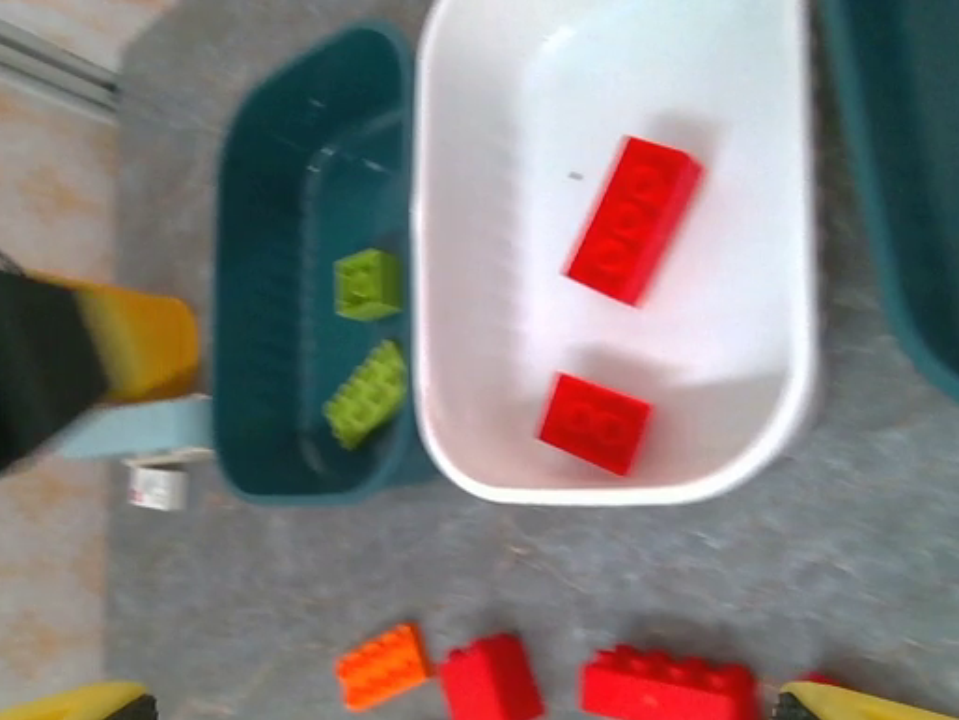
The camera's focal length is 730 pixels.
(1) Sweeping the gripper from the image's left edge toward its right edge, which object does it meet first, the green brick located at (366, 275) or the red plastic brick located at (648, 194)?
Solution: the green brick
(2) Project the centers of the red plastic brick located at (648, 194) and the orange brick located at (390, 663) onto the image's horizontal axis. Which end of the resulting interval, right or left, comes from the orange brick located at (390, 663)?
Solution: left
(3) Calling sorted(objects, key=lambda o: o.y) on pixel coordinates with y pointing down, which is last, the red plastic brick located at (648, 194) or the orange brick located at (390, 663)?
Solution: the orange brick
